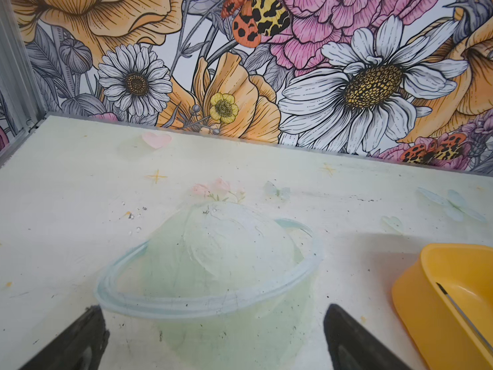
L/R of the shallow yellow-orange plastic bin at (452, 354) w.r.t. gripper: right
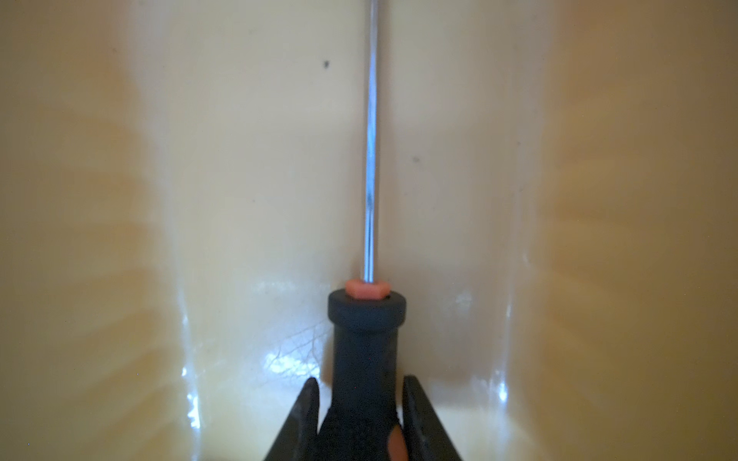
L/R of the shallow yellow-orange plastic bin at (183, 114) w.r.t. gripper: left
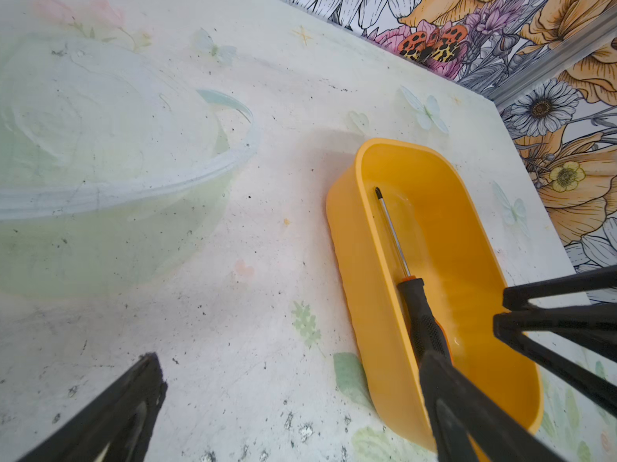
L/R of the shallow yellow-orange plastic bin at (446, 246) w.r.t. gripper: right
